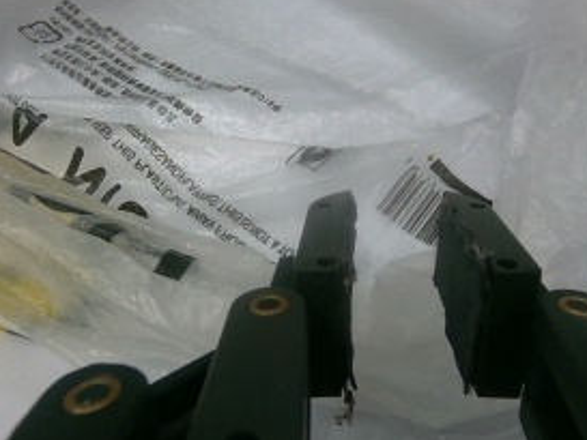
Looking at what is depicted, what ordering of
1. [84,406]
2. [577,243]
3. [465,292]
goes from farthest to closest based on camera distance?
1. [577,243]
2. [465,292]
3. [84,406]

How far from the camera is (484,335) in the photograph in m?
0.075

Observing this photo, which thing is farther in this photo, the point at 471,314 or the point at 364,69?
the point at 364,69

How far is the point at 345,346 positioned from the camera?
8.1cm

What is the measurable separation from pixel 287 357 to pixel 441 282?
0.182ft

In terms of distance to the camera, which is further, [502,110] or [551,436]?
[502,110]

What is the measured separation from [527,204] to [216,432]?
0.167 m

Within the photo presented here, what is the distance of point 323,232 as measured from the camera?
91mm

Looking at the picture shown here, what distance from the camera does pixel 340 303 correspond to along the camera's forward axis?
79 mm

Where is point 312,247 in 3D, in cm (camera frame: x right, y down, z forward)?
(0.4, 0.5, 8.6)

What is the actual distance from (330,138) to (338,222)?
0.356 feet

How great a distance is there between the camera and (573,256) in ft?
0.556

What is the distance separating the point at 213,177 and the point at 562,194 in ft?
0.467

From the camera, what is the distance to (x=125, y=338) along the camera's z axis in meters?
0.166

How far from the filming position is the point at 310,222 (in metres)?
0.096

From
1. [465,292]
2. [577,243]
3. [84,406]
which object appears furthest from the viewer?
[577,243]

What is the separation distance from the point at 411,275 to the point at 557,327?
0.097 m

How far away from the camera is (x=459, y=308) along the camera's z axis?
0.087 metres

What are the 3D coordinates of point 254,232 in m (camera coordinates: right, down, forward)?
(-0.014, 0.005, 0.180)

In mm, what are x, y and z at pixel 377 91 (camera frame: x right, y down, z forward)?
(38, -59, 209)

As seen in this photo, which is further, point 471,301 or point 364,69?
point 364,69

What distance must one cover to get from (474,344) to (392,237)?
3.88 inches

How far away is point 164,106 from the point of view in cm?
20.1
